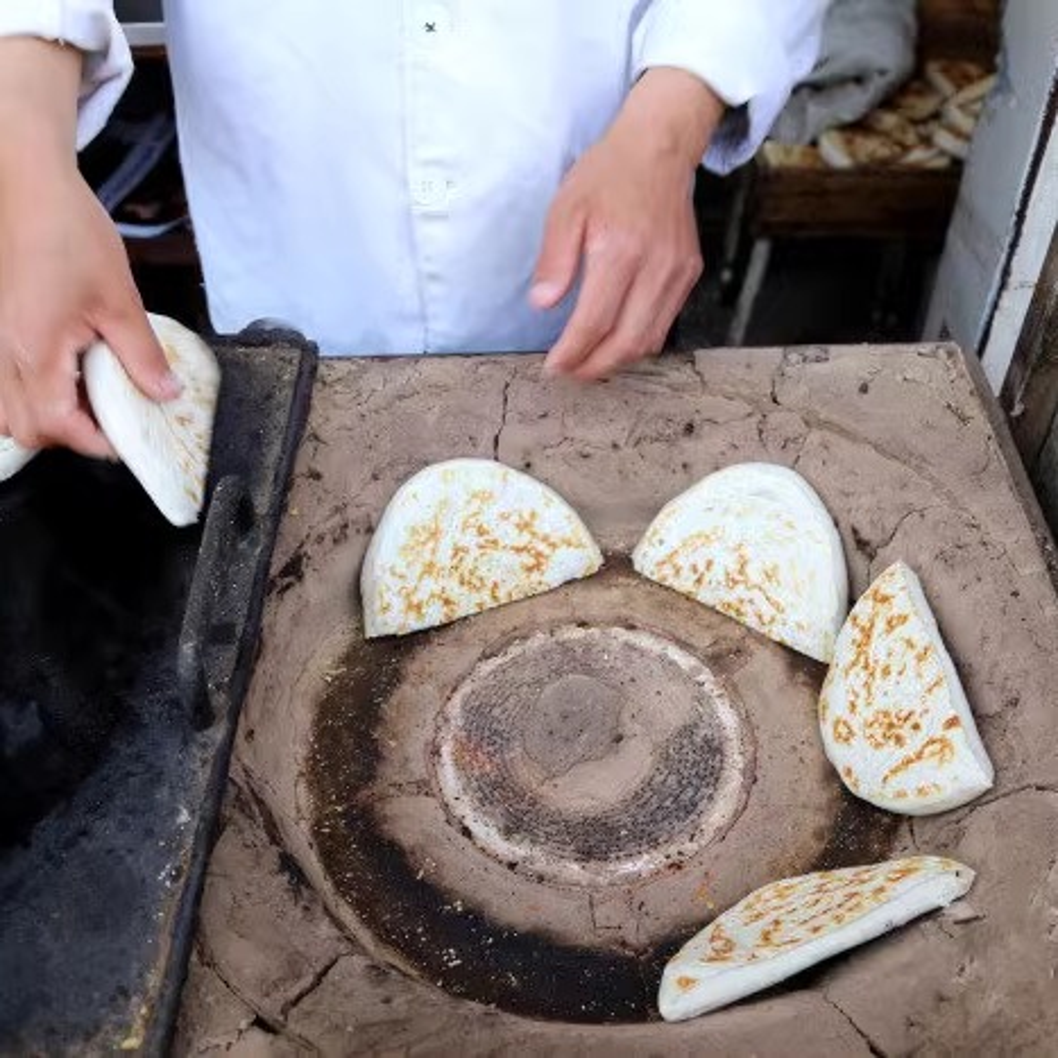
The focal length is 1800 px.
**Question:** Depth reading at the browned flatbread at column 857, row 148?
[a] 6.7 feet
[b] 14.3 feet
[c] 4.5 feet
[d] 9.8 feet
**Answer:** a

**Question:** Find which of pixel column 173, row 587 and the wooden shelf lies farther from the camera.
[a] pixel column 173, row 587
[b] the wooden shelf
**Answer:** b

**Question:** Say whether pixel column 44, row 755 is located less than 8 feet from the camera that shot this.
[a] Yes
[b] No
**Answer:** a

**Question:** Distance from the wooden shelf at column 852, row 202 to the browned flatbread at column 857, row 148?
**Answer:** 0.2 feet

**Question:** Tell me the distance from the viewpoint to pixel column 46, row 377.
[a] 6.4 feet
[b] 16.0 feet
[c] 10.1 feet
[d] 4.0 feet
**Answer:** d

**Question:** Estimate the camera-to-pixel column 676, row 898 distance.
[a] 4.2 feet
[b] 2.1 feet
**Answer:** a

